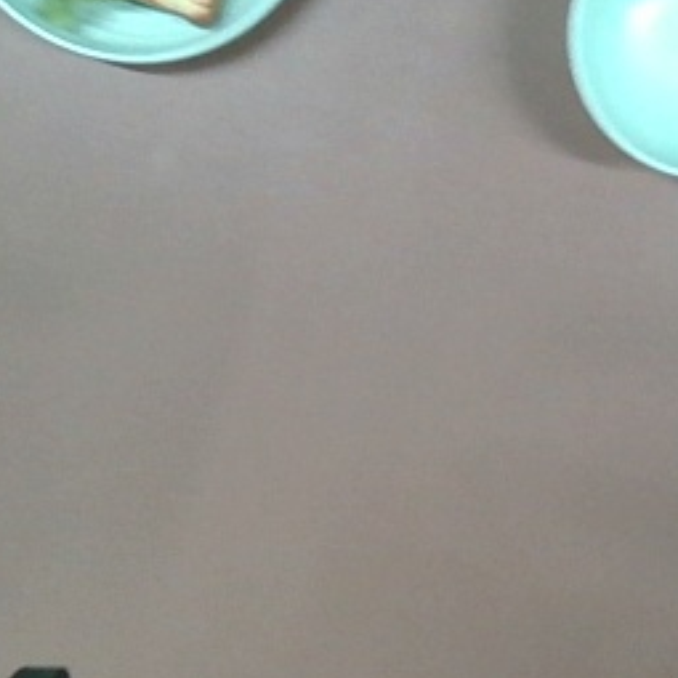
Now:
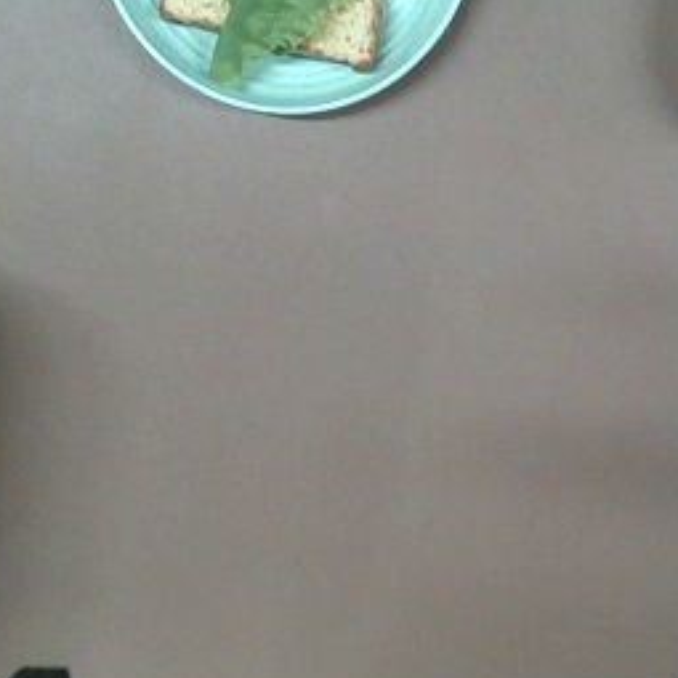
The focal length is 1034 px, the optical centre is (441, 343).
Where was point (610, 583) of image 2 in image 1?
[417, 592]
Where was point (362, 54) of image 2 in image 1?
[200, 8]
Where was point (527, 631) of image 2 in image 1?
[327, 633]
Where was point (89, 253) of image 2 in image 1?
out of view
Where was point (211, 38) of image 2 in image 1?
out of view
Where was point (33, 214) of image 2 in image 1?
out of view
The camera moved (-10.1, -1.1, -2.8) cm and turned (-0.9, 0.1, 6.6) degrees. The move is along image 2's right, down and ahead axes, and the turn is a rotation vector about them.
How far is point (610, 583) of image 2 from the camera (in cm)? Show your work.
Match in image 1: (417, 592)
Lens distortion: small
Corrected for the turn = (417, 592) rotated by (0.9, -0.1, -6.6) degrees = (443, 576)
Shift in x = 443 - 610 = -167 px
Pixels from centre = 443 - 441 = 2 px
Depth = (focal length * move right - pixels from centre * move ahead) / shift = (1034 * (-10.1) - 2 * (-2.8)) / (-167) = (-10443.4 - (-5.6)) / (-167) = -10437.8 / (-167) = 62.5 cm
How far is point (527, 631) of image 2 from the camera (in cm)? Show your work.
Match in image 1: (327, 633)
Lens distortion: small
Corrected for the turn = (327, 633) rotated by (0.9, -0.1, -6.6) degrees = (359, 627)
Shift in x = 359 - 527 = -168 px
Pixels from centre = 359 - 441 = -82 px
Depth = (focal length * move right - pixels from centre * move ahead) / shift = (1034 * (-10.1) - (-82) * (-2.8)) / (-168) = (-10443.4 - 229.6) / (-168) = -10673 / (-168) = 63.5 cm
